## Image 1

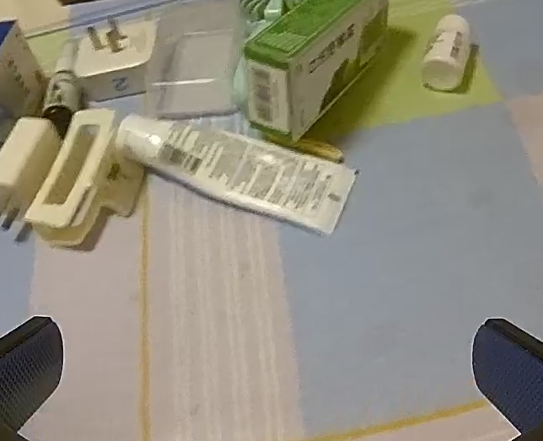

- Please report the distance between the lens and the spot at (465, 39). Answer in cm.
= 37.1
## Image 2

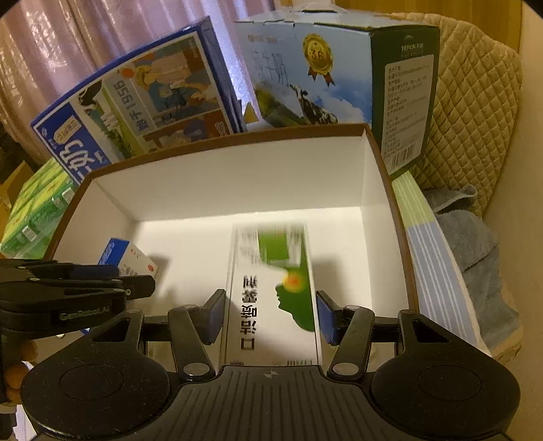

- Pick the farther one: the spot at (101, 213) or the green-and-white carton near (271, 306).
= spot at (101, 213)
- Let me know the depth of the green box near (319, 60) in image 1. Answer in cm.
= 33.3
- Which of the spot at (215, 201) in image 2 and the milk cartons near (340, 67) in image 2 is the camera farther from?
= spot at (215, 201) in image 2
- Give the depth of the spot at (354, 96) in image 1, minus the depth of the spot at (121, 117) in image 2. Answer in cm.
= 13.0
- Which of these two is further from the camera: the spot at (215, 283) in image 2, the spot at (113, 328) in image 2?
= spot at (215, 283) in image 2
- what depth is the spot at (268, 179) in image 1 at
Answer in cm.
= 35.2
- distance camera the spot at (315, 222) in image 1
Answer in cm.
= 33.8
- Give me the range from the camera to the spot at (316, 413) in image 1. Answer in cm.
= 28.4
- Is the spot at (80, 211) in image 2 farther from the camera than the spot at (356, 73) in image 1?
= nope
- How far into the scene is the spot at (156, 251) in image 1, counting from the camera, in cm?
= 34.8
